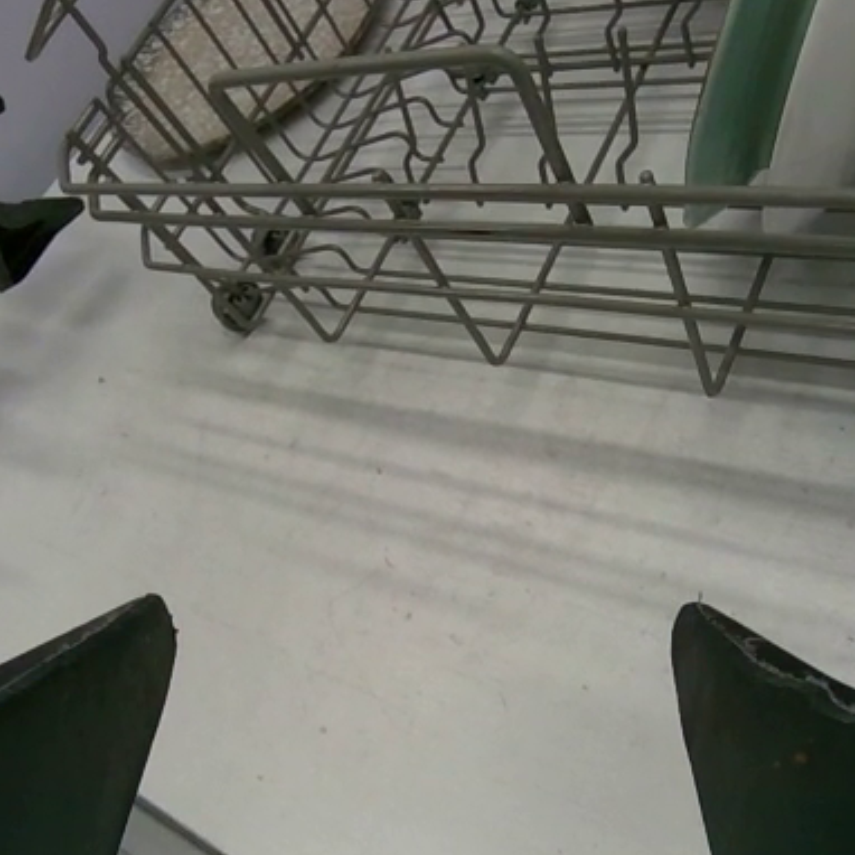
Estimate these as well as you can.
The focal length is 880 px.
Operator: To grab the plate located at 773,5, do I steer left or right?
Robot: Right
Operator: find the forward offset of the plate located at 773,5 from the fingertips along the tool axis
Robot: Roughly 0.201 meters
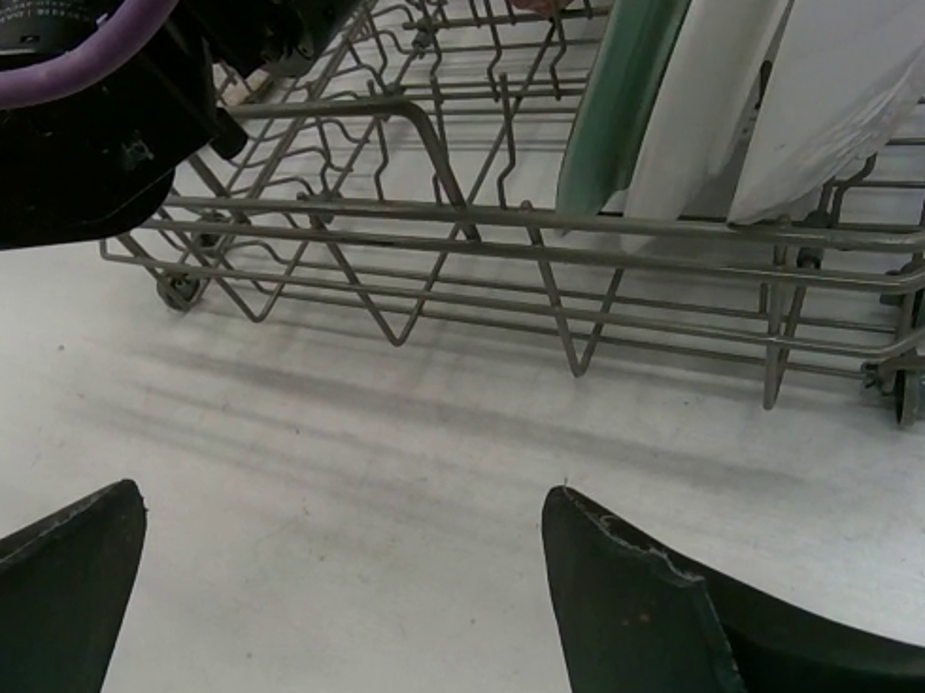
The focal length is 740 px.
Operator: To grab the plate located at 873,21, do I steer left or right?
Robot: Right
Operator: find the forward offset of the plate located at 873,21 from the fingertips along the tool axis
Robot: Roughly 0.117 meters
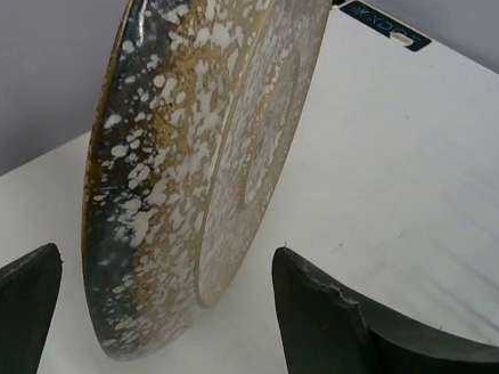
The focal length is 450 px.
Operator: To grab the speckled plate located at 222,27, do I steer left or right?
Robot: Right
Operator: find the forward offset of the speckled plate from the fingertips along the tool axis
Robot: Roughly 0.024 meters
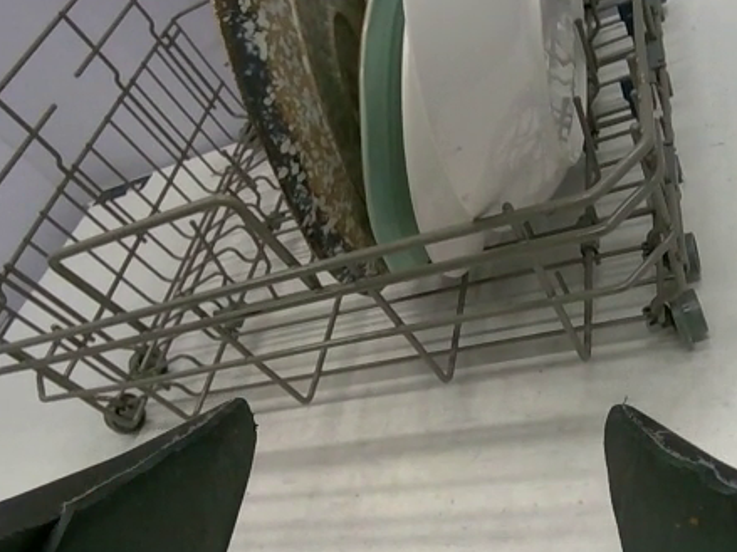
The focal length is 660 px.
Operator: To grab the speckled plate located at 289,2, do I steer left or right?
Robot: Left
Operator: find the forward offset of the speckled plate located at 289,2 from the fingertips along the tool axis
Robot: Roughly 0.234 meters
